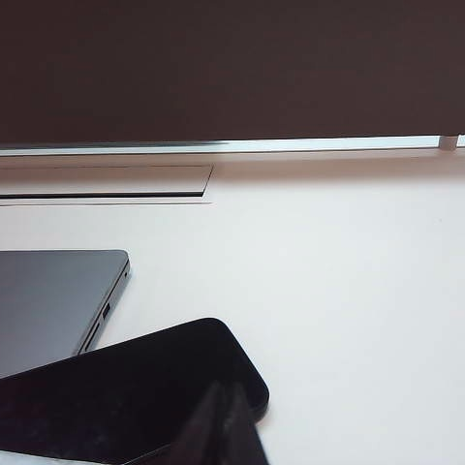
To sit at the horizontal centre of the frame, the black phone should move right.
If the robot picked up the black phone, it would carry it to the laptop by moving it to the left in the frame.
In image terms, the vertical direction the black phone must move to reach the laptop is up.
